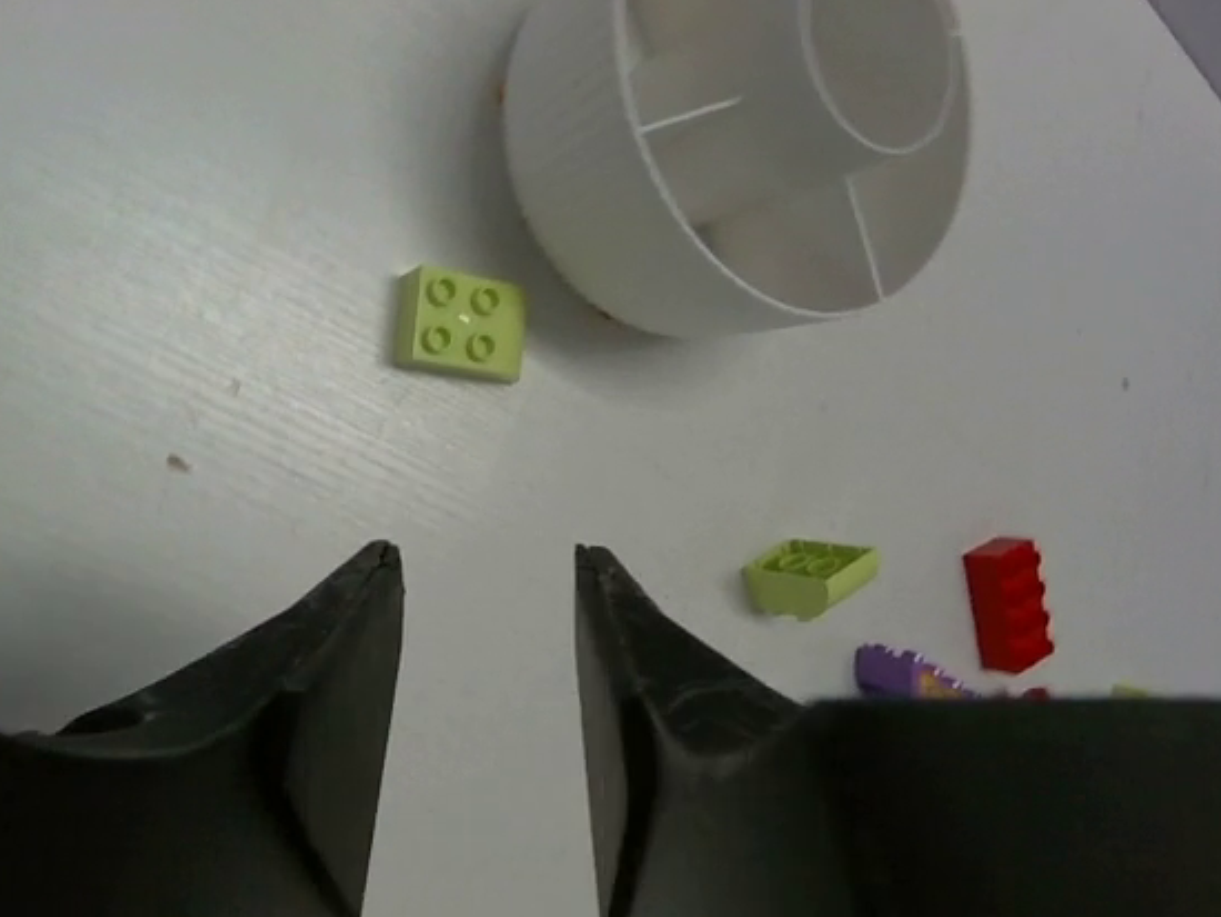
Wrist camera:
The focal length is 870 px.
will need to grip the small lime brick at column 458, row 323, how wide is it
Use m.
around 0.043 m
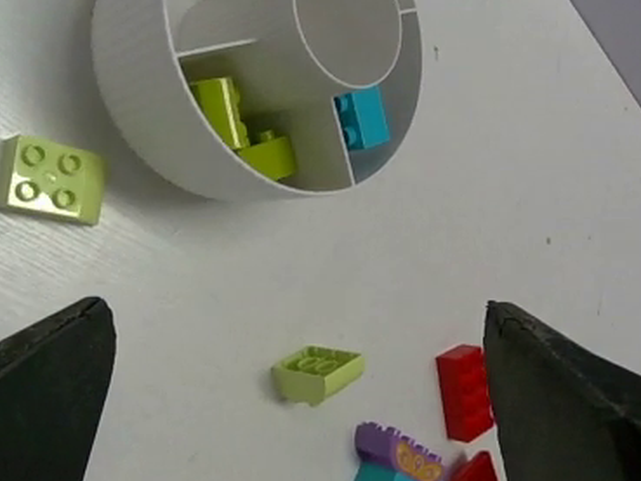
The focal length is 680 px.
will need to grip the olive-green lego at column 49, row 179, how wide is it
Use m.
around 0.032 m
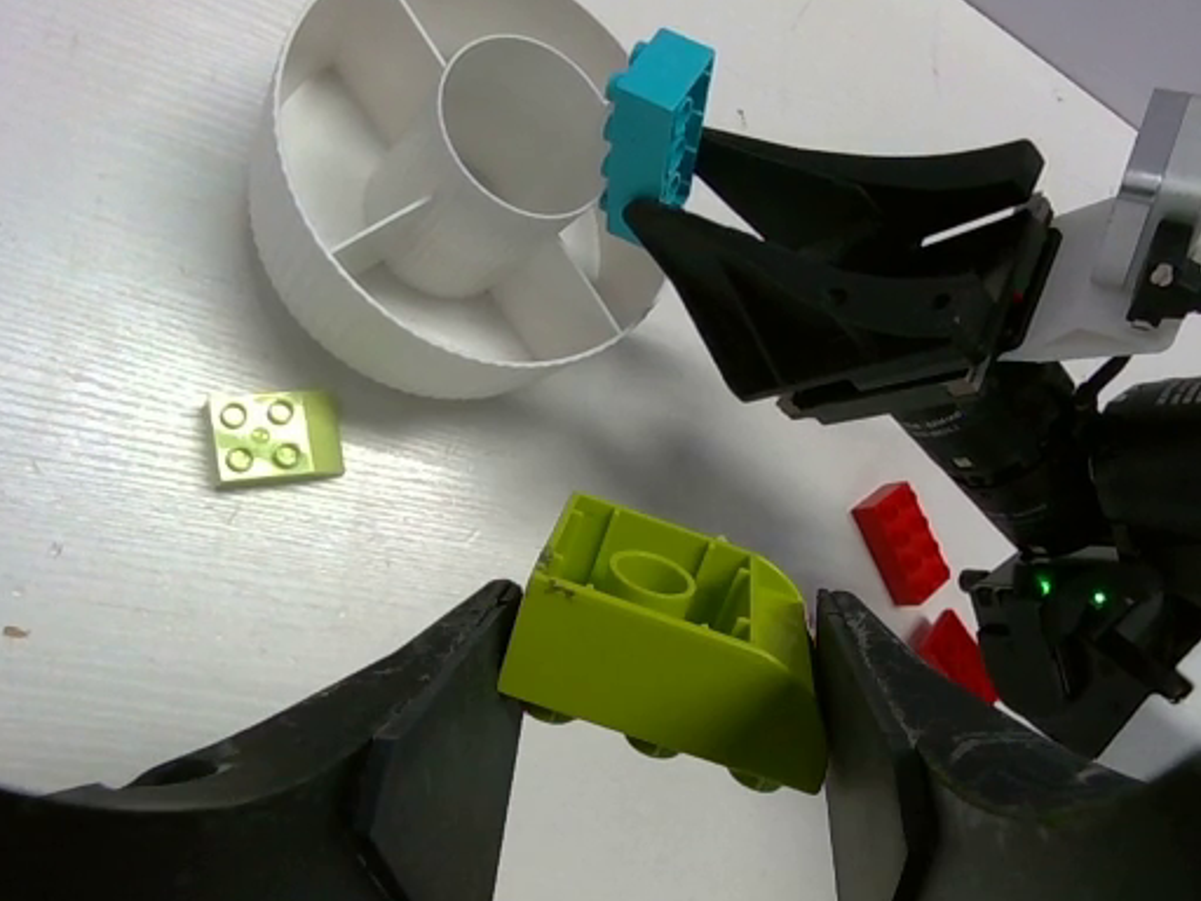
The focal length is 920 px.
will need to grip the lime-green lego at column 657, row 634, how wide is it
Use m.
around 0.039 m
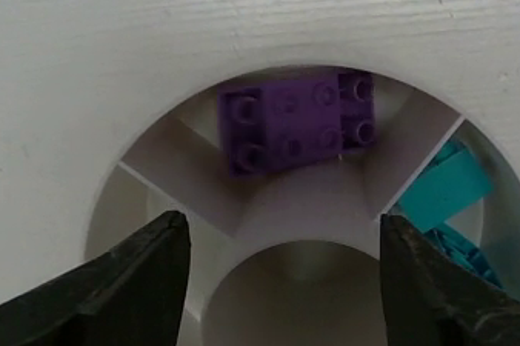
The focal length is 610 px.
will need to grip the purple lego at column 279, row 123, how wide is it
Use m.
around 0.032 m
